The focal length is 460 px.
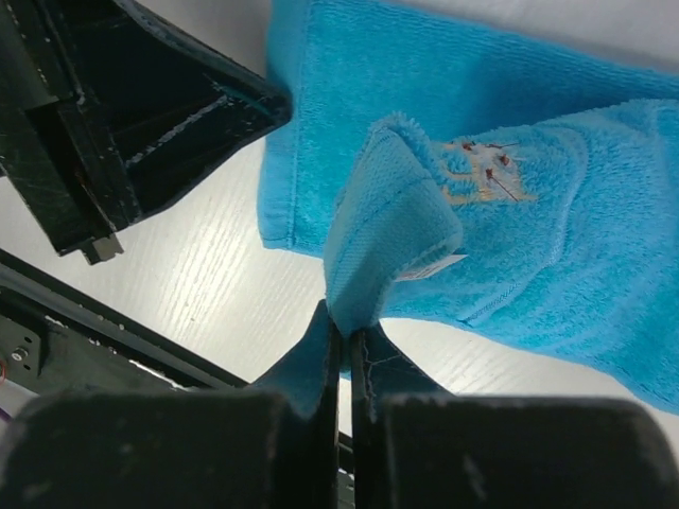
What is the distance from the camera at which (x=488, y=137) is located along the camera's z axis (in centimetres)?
16.6

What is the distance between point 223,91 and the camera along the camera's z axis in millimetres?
165

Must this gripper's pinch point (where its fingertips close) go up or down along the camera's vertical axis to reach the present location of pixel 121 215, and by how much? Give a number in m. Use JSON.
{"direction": "up", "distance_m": 0.029}

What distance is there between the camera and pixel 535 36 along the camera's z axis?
0.166 meters

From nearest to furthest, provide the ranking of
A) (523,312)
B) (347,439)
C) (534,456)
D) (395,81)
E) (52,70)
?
(534,456) → (347,439) → (52,70) → (395,81) → (523,312)

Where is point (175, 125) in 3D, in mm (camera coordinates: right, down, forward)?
(-56, -44, 158)

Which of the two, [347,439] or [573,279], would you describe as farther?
[573,279]

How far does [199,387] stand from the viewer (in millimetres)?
354

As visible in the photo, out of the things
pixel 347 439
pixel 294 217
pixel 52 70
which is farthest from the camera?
pixel 294 217

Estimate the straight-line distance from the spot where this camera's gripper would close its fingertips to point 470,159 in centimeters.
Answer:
6.7

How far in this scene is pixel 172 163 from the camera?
0.164 m

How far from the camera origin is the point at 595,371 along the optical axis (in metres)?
0.246

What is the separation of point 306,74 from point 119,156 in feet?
0.279

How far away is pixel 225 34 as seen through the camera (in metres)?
0.195

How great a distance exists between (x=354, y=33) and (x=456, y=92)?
0.149 feet

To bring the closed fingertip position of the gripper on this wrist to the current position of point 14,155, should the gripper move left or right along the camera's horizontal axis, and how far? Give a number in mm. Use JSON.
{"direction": "left", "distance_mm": 81}

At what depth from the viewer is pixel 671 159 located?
0.167 m

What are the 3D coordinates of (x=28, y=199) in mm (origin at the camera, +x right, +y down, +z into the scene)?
(-80, -14, 120)

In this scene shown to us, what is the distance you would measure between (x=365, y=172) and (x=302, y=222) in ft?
0.381

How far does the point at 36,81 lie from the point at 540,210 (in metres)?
0.158

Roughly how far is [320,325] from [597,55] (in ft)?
0.466

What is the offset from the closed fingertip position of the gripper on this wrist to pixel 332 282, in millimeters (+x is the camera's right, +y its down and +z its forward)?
(-4, -10, -31)

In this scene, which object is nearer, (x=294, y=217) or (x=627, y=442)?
(x=627, y=442)

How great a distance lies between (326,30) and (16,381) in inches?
16.09

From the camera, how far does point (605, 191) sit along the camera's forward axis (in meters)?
0.170

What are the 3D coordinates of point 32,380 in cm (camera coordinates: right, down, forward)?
(-26.3, 10.8, 39.6)

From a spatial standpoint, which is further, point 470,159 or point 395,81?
point 395,81
